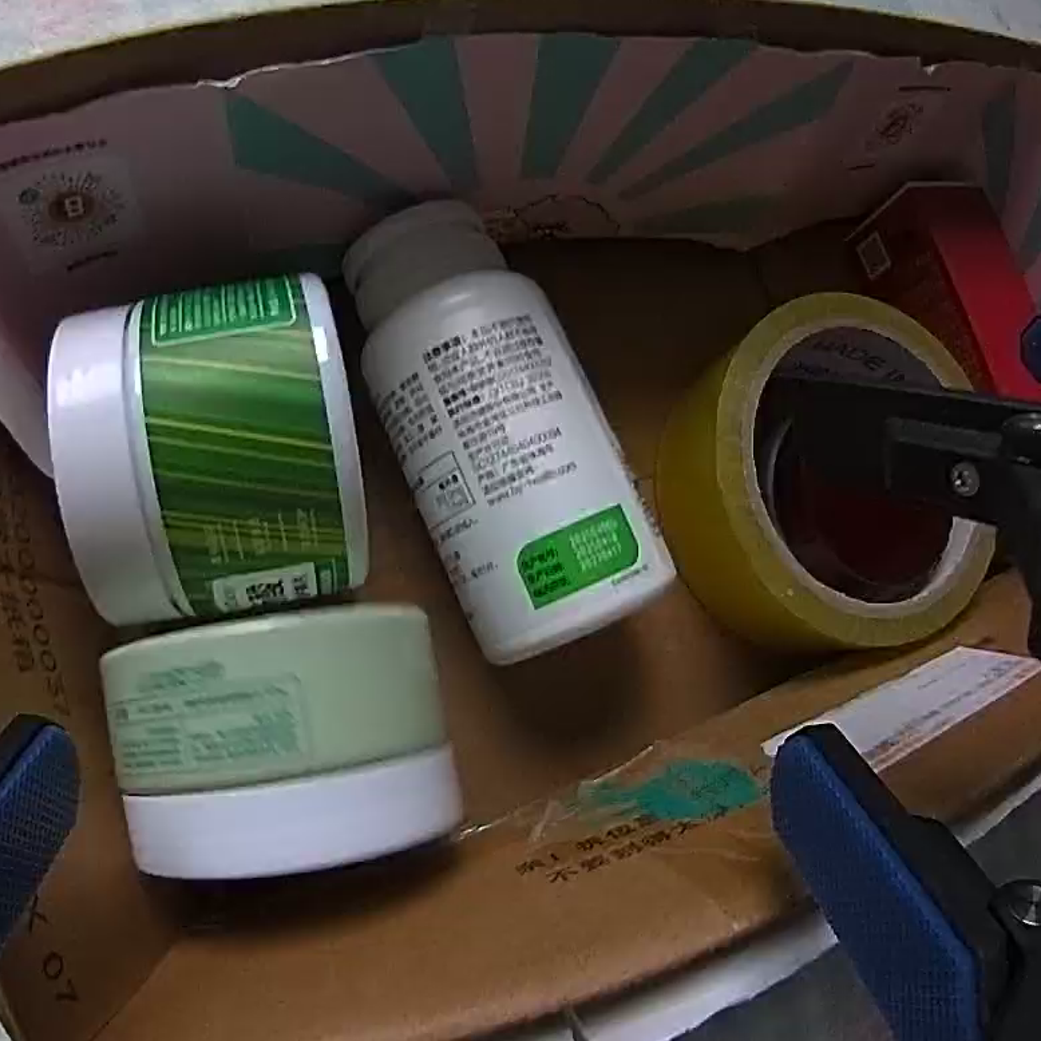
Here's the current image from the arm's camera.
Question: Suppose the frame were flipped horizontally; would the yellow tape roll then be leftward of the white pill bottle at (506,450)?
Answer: Yes

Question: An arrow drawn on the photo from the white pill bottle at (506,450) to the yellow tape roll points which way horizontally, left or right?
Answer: Right

